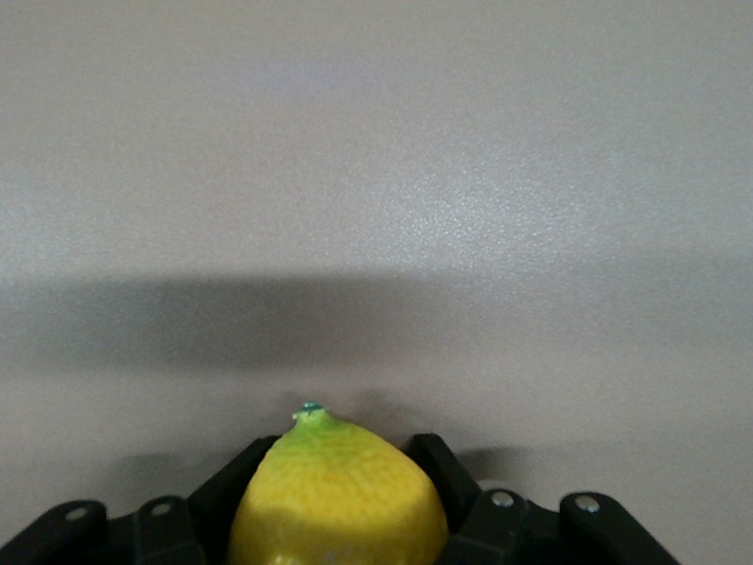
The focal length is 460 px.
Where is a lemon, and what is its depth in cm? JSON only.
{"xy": [335, 497], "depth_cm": 11.1}
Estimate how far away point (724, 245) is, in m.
0.147
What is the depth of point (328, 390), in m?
0.147
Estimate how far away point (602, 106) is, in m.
0.145
